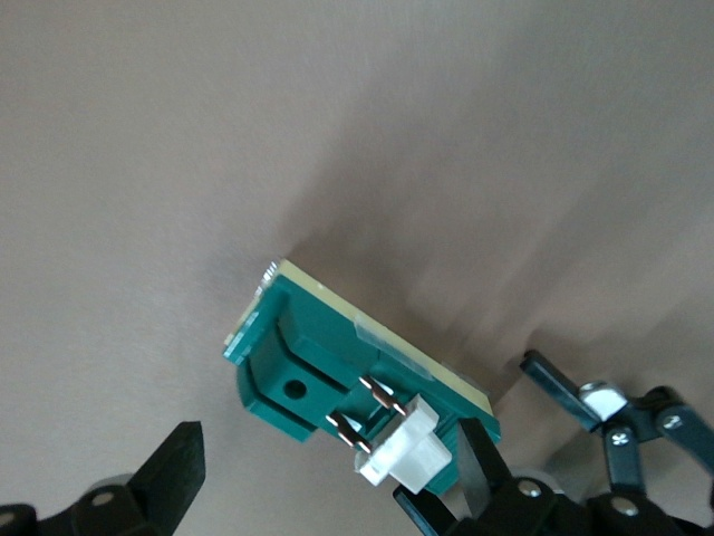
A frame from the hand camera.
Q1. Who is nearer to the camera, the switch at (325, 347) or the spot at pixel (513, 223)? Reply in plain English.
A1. Between the switch at (325, 347) and the spot at pixel (513, 223), the one more in the foreground is the switch at (325, 347).

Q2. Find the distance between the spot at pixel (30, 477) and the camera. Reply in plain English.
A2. The image puts the spot at pixel (30, 477) at a depth of 0.230 metres.

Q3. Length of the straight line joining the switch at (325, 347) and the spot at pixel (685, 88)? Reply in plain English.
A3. As the crow flies, the switch at (325, 347) to the spot at pixel (685, 88) is 0.164 metres.

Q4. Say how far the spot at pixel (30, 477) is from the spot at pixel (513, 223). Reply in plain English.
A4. Taking depth into account, the spot at pixel (30, 477) and the spot at pixel (513, 223) are 0.278 metres apart.

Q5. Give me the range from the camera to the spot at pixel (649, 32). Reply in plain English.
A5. Along the camera's viewing axis, the spot at pixel (649, 32) is 0.155 metres out.

